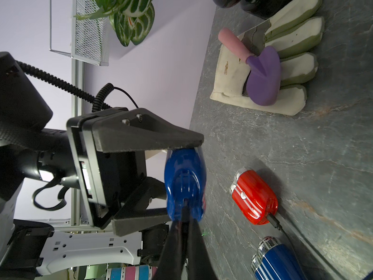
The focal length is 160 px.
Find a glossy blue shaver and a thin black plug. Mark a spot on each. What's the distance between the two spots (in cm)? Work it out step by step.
Glossy blue shaver: at (185, 177), depth ≈ 11.6 cm
Thin black plug: at (185, 217), depth ≈ 9.8 cm
Gap across the image ≈ 1.8 cm
Depth gap = 11.6 - 9.8 = 1.8 cm
Total distance = √(gap across the image² + depth gap²) = √(1.8² + 1.8²) = 2.5 cm
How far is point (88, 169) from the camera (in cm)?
13.0
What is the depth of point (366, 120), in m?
0.140
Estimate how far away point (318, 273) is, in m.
0.162
